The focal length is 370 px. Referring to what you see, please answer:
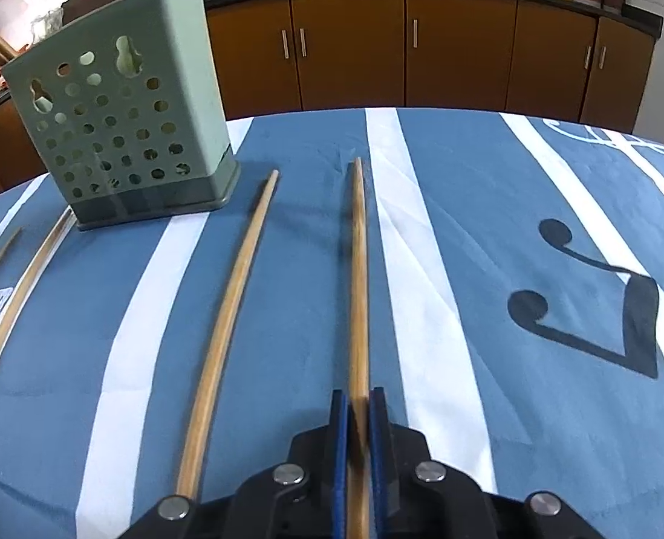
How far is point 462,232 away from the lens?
7.50 inches

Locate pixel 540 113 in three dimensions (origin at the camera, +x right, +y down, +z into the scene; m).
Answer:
(0.852, -0.683, 1.282)

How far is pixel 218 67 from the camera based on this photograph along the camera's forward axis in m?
1.132

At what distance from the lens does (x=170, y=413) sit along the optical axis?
0.425 ft

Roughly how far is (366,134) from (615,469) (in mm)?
273

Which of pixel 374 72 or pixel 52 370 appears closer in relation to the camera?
pixel 52 370

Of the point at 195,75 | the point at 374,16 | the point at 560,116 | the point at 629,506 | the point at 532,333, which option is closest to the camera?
the point at 629,506

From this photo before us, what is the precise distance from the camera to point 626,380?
117 mm

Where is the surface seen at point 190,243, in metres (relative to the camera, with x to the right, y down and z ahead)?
(-0.081, -0.016, 0.203)

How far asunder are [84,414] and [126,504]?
0.162 feet

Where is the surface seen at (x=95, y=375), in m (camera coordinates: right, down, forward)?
(-0.113, 0.046, 0.144)

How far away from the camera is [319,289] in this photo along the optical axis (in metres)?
0.169

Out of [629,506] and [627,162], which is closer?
[629,506]

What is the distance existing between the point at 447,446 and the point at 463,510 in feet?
0.199

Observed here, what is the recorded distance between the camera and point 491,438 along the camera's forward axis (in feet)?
0.366

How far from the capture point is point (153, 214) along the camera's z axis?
0.227m

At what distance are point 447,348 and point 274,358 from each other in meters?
0.069

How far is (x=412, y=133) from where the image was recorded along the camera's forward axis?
0.281 metres

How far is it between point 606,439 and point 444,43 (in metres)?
1.367

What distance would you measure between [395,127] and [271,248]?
0.168m

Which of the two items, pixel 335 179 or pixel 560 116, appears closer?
pixel 335 179

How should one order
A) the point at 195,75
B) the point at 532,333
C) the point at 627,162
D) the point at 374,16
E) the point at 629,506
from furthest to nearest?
the point at 374,16, the point at 627,162, the point at 195,75, the point at 532,333, the point at 629,506

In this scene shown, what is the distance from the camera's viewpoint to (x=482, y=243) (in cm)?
18.3
